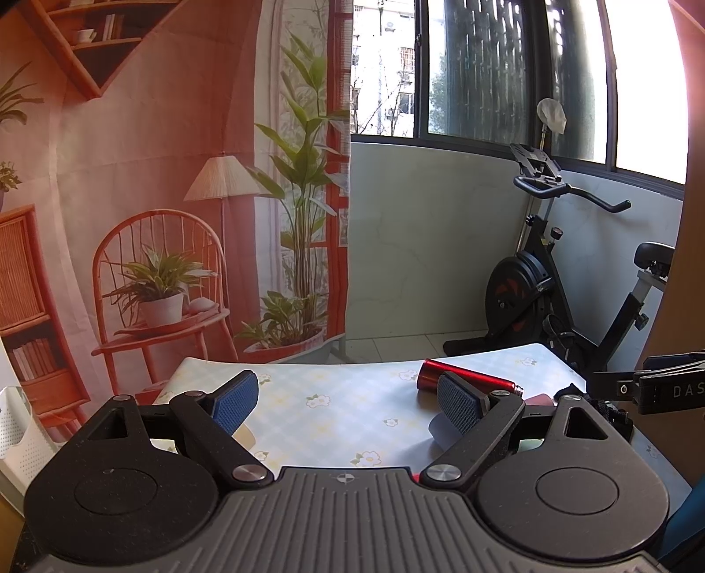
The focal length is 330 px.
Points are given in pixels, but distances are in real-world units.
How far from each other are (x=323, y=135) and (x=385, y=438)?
3.045ft

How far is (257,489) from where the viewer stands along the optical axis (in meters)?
0.06

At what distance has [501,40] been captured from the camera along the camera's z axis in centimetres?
129.9

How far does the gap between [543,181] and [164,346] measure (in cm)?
144.6

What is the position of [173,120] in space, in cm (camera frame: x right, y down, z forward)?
(-44.5, -45.5, 67.0)

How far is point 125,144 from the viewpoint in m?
0.61

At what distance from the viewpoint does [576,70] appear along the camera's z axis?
110.4cm

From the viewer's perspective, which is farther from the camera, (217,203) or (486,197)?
(486,197)

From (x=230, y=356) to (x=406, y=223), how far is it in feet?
3.17

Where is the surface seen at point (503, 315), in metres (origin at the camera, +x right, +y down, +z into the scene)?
(0.735, 0.087, 1.419)

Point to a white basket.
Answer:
[18,437]

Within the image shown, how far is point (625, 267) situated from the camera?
941 millimetres

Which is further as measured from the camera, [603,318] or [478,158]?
[478,158]

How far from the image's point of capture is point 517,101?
1472 mm

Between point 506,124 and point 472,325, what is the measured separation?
1.20 m

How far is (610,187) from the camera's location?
3.191 ft

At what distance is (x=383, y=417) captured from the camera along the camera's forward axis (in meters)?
0.54

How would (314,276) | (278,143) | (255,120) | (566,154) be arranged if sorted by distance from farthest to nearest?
1. (566,154)
2. (314,276)
3. (278,143)
4. (255,120)
